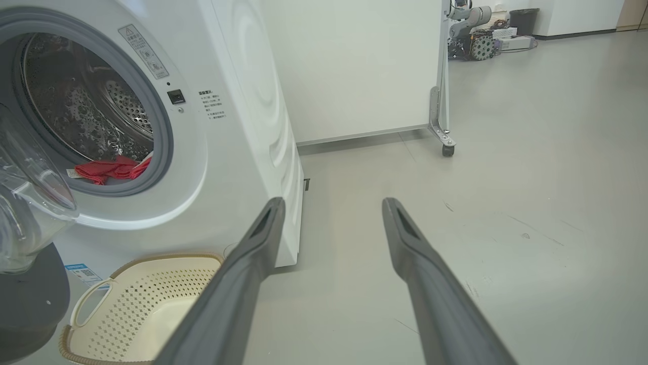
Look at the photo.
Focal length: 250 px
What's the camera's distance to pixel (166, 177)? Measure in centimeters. Depth: 48.3cm.
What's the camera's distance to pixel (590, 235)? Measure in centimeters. Depth: 56.9cm.
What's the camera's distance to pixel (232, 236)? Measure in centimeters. Depth: 55.6cm.
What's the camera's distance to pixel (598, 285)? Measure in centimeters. Depth: 47.7cm.
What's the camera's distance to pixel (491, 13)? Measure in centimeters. Depth: 213.3cm.
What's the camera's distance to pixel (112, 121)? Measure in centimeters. Depth: 58.1cm.
